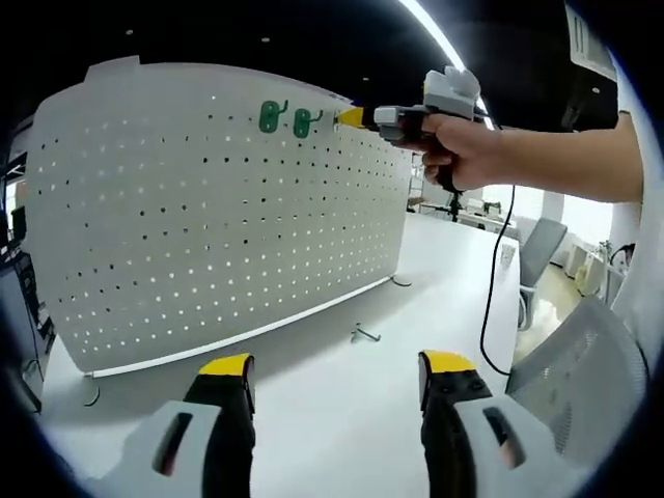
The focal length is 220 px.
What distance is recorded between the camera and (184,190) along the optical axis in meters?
0.193

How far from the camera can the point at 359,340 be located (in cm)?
33.3

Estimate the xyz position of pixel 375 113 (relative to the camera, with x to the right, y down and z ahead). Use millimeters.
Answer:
(51, -175, 231)

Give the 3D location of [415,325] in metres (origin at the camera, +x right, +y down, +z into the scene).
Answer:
(0.151, 0.134, 0.375)

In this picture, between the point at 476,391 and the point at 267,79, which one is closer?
the point at 476,391

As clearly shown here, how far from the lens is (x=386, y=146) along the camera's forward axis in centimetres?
40.1

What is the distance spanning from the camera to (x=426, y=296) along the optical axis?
1.583 feet

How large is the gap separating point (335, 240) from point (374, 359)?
8.16 inches

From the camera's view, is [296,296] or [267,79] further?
[296,296]

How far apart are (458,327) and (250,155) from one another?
1.481 feet

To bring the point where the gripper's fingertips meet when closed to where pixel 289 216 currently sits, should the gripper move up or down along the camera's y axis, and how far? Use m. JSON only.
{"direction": "up", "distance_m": 0.103}

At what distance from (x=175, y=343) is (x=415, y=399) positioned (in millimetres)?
325

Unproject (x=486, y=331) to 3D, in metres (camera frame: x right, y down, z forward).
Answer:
(0.304, 0.156, 0.344)

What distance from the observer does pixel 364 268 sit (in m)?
0.469

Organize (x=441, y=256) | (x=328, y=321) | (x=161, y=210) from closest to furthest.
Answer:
(x=161, y=210)
(x=328, y=321)
(x=441, y=256)

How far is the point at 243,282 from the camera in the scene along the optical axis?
281 millimetres

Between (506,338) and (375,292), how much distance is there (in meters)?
0.321

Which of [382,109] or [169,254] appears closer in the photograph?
[169,254]

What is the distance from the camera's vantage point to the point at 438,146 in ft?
0.777

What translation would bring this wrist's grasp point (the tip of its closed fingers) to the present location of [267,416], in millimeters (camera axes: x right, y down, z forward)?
(-72, 131, 62)

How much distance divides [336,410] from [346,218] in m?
0.301

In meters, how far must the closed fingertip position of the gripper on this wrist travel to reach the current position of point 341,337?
0.230

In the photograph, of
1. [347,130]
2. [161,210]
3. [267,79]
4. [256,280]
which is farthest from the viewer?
[347,130]

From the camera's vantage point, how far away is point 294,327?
353 millimetres

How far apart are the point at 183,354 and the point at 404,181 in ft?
1.816

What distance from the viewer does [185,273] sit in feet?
0.720

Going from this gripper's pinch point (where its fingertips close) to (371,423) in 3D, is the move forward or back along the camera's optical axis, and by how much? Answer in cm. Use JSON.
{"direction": "forward", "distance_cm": 6.4}
